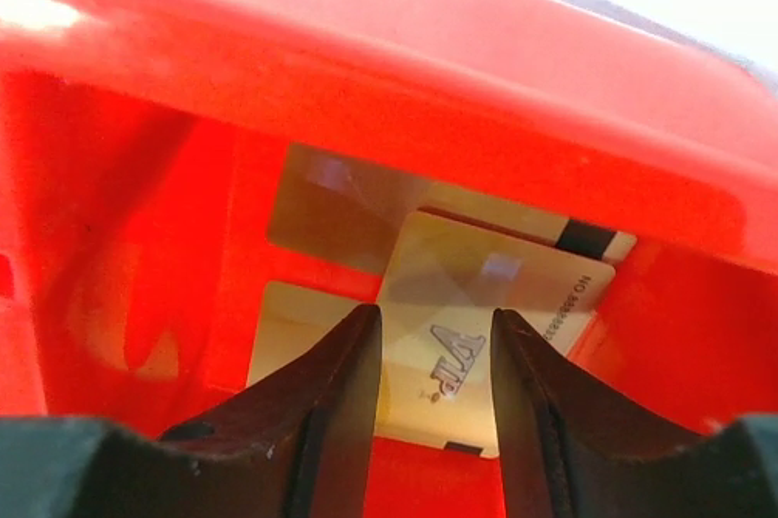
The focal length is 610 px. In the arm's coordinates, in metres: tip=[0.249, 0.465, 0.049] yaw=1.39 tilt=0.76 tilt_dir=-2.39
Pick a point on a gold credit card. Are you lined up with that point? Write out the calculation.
Gold credit card: at (455, 271)
Spot straight below the gripper: (434, 318)
Gap right in the image ≈ 0.007 m
Gap up in the image ≈ 0.016 m
Image right, in the arm's axes = (cos(yaw), sin(yaw)) = (cos(1.39), sin(1.39)) = (0.180, 0.984)
Image up, in the arm's axes = (-sin(yaw), cos(yaw)) = (-0.984, 0.180)
Move = gap right × image right + gap up × image up = 0.007 × (0.180, 0.984) + 0.016 × (-0.984, 0.180) = (-0.014, 0.010) m
Goal = tip + move = (0.249, 0.465) + (-0.014, 0.010) = (0.235, 0.475) m
Length of the move = √((-0.014)² + 0.010²) = 0.017 m
Lined up (within 0.02 m)? 0.017 < 0.02, so yes
